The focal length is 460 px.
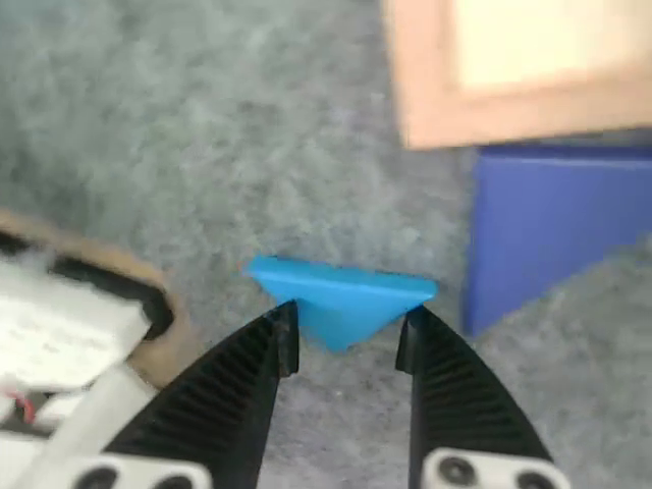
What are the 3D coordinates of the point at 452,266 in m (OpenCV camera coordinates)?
(0.034, 0.007, 0.118)

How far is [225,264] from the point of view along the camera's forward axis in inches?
5.08

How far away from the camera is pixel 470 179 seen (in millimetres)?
106

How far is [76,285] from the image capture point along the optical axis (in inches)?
5.50

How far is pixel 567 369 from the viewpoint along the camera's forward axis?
0.424 ft

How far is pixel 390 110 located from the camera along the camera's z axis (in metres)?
0.101

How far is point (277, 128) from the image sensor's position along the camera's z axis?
107 mm

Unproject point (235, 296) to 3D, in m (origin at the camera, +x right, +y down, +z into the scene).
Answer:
(-0.025, 0.017, 0.134)

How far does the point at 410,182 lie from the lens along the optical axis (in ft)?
0.357

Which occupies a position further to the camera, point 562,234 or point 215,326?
point 215,326

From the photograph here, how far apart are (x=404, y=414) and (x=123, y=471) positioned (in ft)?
0.319

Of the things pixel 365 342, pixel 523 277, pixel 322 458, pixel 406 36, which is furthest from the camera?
pixel 322 458

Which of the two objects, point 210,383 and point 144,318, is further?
point 144,318

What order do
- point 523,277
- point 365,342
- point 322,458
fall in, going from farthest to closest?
point 322,458
point 365,342
point 523,277

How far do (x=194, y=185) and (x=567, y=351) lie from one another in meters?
0.109

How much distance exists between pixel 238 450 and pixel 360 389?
0.226 ft

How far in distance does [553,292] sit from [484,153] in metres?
0.044

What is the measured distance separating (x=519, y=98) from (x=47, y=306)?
132mm

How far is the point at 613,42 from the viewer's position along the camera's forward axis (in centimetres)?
8.6

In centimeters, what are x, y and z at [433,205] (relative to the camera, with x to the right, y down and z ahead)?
(2.7, -0.8, 11.1)

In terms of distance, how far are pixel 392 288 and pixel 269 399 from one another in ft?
0.132

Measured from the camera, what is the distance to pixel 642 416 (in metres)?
0.134
